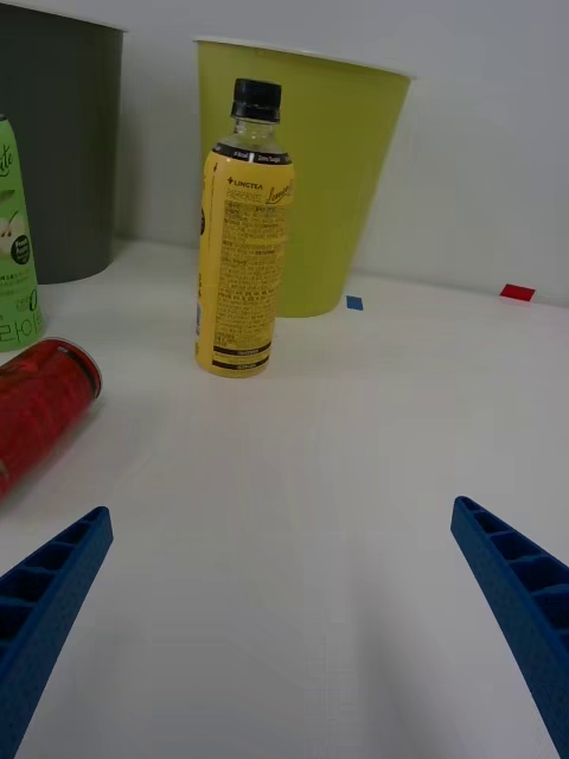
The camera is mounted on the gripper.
What is the length of the yellow-label bottle at its widest or tallest, whichever is longer?
around 0.203 m
Is the light green bin or the red can the nearer one?
the red can
Would you mind estimating how wide the yellow-label bottle is?
around 0.058 m
